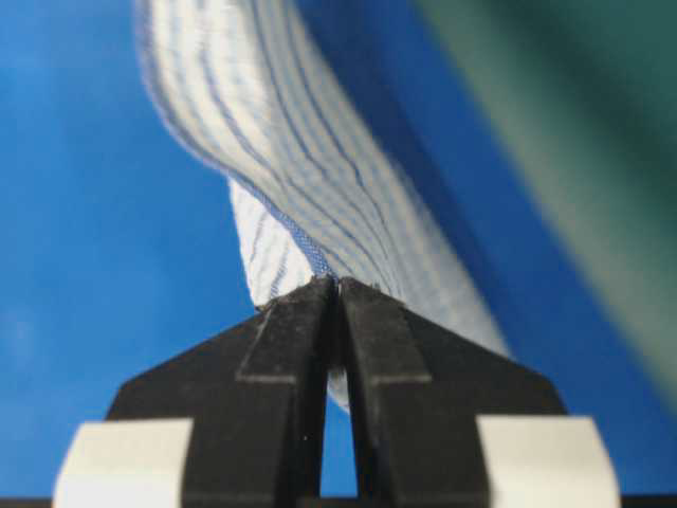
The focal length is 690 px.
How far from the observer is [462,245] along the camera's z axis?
1.420ft

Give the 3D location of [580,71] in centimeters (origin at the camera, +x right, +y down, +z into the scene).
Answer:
(15.2, -11.9, 42.5)

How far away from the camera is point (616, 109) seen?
1.358ft

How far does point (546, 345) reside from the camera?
0.407 metres

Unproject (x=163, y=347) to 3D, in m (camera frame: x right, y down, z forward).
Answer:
(-0.097, 0.048, 0.391)

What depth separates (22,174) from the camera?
1.423 feet

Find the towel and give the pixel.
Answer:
[286, 160]

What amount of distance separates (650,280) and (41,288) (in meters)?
0.354

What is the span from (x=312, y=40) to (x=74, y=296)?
0.243 m

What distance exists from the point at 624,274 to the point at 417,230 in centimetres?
12.6

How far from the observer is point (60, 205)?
42.6 cm

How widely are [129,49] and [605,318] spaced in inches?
14.33

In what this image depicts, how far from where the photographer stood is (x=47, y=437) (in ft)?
1.202

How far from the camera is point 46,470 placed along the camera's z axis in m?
0.359

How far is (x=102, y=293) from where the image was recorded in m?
0.403
